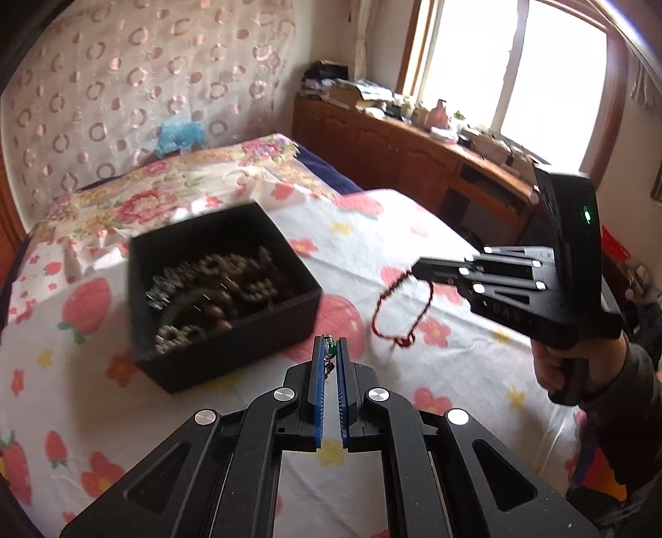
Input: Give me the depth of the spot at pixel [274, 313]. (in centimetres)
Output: I'd estimate 15cm.
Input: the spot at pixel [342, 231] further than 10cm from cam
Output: yes
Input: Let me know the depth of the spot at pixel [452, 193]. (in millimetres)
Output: I'd say 1207mm.
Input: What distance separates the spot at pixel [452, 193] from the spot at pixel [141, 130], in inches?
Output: I'd say 82in.
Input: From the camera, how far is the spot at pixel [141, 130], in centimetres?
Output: Looks like 118cm.
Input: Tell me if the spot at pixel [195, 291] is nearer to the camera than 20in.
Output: yes
